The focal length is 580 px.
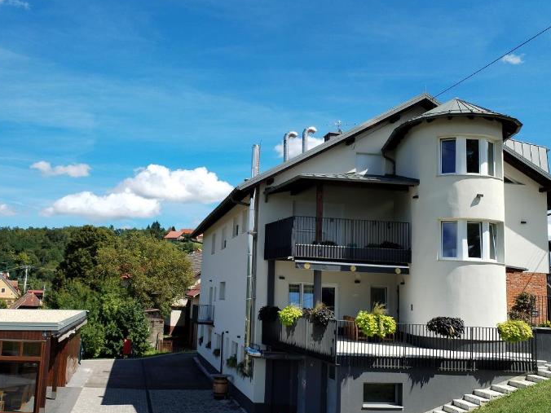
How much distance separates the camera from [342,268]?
18.7 m

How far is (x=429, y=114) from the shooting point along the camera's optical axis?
62.6 feet

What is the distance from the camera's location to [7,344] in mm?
18599

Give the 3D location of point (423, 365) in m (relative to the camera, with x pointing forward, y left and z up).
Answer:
(15.77, -3.86, -4.18)

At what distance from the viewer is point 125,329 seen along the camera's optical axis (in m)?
36.1

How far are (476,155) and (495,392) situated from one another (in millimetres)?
7302

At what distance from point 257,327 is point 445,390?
21.4 ft

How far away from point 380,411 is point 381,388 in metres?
0.85

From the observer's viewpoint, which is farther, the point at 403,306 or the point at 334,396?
the point at 403,306

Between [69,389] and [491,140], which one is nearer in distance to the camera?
[491,140]

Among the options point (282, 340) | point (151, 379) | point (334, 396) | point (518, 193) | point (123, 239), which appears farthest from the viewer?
point (123, 239)

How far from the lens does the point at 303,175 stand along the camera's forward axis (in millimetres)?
19063

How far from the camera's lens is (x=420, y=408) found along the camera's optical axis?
15686 mm

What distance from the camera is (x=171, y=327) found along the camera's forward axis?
1870 inches

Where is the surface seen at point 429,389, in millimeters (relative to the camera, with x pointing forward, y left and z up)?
(15802, -4010, -4823)

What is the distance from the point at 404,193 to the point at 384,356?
23.1 feet

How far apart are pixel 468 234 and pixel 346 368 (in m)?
6.37

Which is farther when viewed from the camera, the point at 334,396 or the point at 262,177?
the point at 262,177

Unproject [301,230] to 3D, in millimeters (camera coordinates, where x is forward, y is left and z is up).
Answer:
(18880, -807, -788)

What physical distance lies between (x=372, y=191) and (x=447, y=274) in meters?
4.35

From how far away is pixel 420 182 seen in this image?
19.5 metres

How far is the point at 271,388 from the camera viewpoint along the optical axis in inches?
754

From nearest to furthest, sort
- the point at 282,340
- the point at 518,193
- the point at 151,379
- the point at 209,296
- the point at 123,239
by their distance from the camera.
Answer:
the point at 282,340 → the point at 518,193 → the point at 151,379 → the point at 209,296 → the point at 123,239
